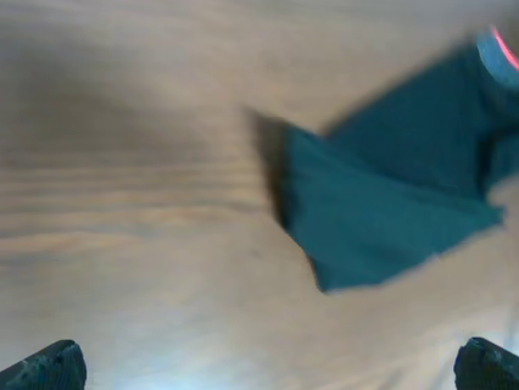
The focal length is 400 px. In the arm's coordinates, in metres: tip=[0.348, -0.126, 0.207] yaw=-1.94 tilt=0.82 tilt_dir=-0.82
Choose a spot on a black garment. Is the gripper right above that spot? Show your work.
Black garment: pixel (389, 182)
Going straight down, the gripper lands at: (142, 334)
Error right in the image ≈ 0.230 m
Error up in the image ≈ 0.153 m
Image right, in the arm's axes = (cos(yaw), sin(yaw)) = (cos(-1.94), sin(-1.94)) = (-0.361, -0.933)
Image up, in the arm's axes = (-sin(yaw), cos(yaw)) = (0.933, -0.361)
Move = error right · image right + error up · image up = 0.230 · (-0.361, -0.933) + 0.153 · (0.933, -0.361) = (0.060, -0.270) m
Target = tip + move = (0.348, -0.126) + (0.060, -0.270) = (0.408, -0.396) m
Length of the move = √(0.060² + (-0.270)²) = 0.277 m
Lined up (within 0.02 m)? 0.277 ≥ 0.02, so no
